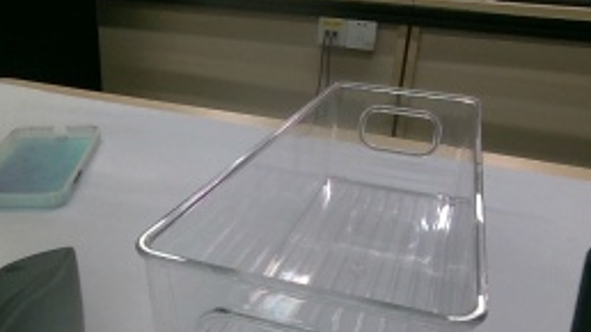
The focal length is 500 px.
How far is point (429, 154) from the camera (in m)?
0.351
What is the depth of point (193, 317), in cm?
15.4
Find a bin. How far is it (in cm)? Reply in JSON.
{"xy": [335, 266], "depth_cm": 27.5}
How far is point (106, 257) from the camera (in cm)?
27.6
